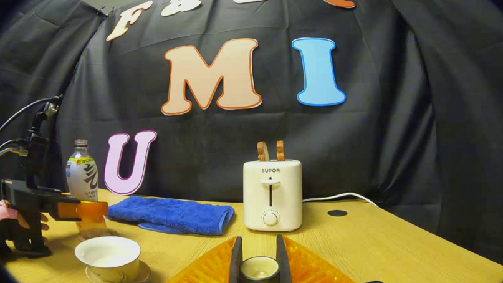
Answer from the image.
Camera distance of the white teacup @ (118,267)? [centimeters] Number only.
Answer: 13.7
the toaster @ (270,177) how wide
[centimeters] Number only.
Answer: 12.8
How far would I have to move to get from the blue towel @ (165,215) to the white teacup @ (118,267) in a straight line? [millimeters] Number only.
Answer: 292
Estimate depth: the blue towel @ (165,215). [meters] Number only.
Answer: 0.416
